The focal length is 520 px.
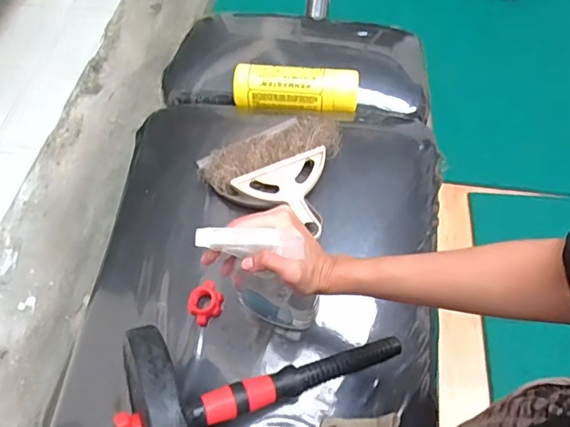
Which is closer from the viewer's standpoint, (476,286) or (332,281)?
(476,286)

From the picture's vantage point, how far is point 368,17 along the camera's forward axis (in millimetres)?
2148

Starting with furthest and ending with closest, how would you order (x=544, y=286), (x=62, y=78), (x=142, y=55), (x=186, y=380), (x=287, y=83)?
(x=62, y=78) > (x=142, y=55) > (x=287, y=83) > (x=186, y=380) > (x=544, y=286)

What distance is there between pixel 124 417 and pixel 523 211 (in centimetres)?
128.5

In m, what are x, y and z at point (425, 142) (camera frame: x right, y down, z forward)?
(0.235, -0.118, 0.848)

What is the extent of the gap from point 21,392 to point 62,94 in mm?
1225

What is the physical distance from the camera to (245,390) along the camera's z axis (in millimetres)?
526

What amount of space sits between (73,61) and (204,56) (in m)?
1.25

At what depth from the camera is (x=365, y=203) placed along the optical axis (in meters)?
0.69

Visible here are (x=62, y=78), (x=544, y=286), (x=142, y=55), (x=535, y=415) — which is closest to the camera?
(x=544, y=286)

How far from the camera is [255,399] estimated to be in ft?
1.73

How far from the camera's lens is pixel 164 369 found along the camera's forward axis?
1.458ft

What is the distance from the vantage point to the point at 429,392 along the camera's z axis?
639 millimetres

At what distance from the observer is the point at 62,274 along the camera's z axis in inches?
52.35

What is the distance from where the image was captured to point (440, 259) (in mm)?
432

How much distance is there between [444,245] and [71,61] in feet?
5.32

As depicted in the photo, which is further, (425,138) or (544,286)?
(425,138)

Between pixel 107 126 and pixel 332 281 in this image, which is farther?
pixel 107 126

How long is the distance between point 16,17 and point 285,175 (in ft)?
6.88

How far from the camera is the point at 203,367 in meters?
0.64

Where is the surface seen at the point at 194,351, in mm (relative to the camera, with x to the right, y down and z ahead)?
(-110, 168, 635)

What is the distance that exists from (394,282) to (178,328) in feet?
1.00

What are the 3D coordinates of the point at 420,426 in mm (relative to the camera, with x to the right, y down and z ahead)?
(163, 255, 623)
